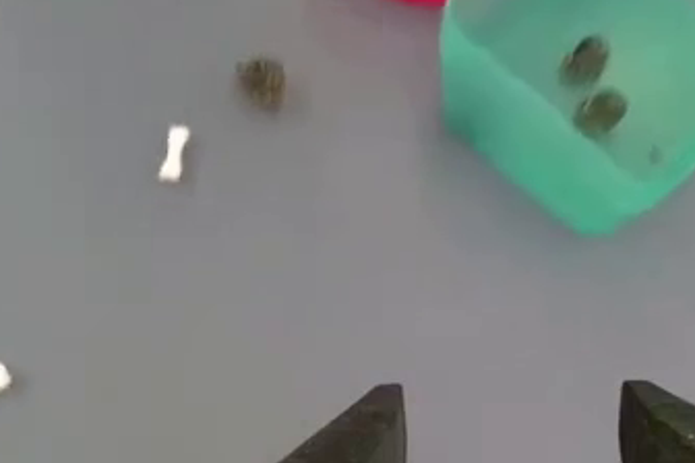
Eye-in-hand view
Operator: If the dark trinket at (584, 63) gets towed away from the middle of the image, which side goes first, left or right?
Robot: right
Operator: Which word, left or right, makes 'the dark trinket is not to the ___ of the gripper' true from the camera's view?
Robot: left
